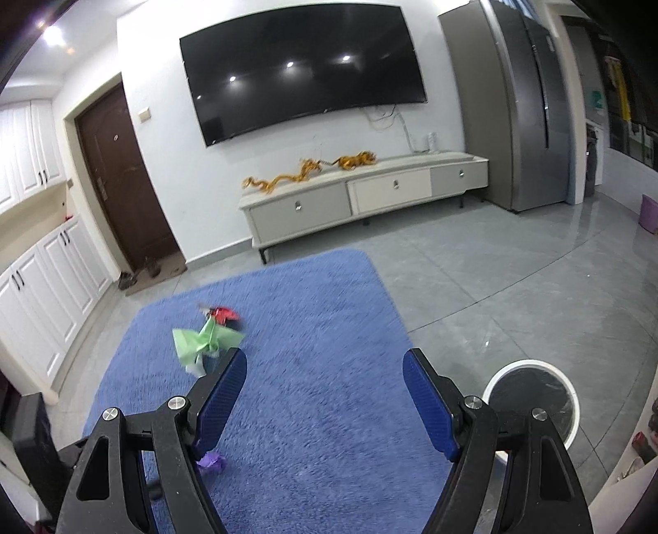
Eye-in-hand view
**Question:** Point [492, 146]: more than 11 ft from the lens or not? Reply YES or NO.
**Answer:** NO

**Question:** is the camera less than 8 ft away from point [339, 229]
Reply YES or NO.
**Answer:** YES

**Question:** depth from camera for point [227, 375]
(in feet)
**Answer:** 0.3 ft

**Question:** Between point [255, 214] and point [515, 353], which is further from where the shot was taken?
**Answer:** point [255, 214]

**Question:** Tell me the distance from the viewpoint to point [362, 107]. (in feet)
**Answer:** 4.5 ft

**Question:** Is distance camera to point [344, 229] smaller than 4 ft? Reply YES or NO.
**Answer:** NO

